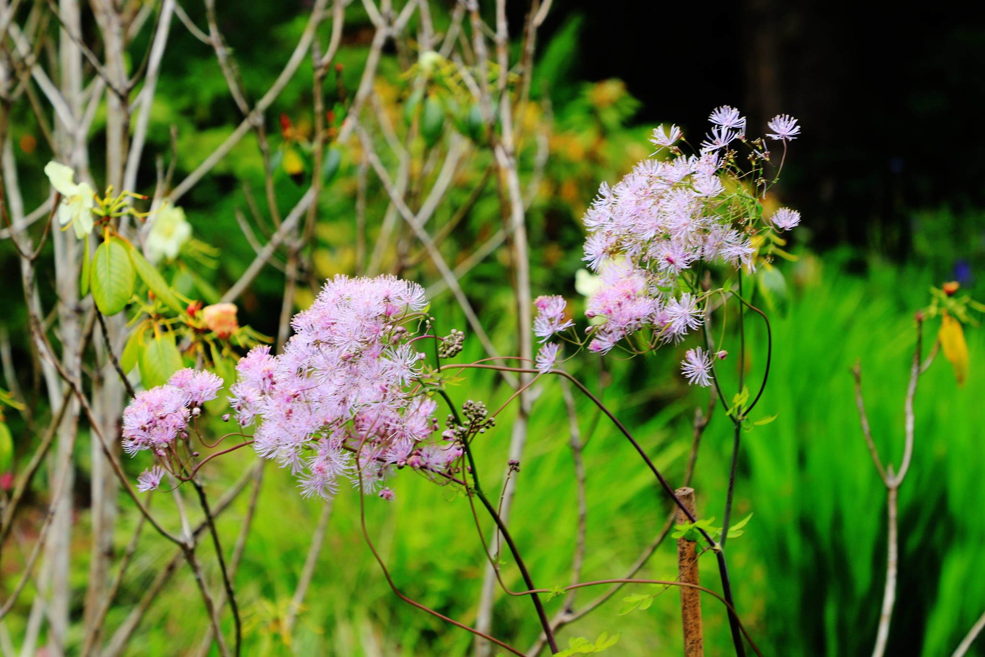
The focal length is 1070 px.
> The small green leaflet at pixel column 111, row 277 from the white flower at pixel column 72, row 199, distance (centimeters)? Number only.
8.3
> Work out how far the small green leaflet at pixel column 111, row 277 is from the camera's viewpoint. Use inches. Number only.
27.0
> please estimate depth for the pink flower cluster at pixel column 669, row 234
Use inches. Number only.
23.4
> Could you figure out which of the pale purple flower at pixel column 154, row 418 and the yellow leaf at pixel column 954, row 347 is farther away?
yellow leaf
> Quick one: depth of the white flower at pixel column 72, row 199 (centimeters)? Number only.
72.9
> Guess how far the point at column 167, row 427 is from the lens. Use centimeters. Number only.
61.3
